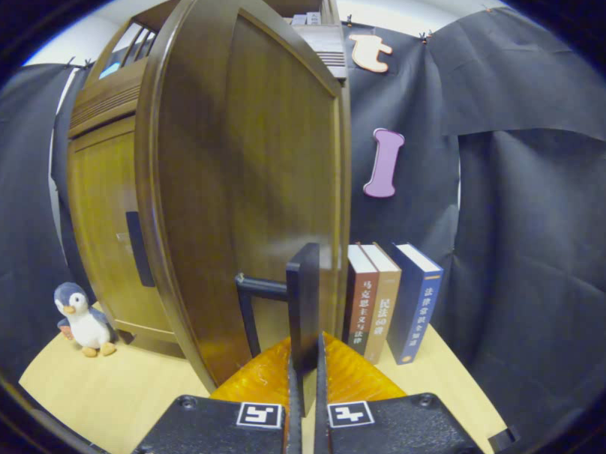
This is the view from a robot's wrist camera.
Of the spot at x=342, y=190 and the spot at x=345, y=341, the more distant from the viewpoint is the spot at x=345, y=341.
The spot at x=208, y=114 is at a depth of 4.0 in.
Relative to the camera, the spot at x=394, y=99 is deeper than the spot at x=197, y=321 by 27.3 in.
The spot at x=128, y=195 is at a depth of 12.8 in.
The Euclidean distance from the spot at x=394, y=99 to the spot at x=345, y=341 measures 38.6 in.
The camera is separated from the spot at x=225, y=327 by 4.9 in.
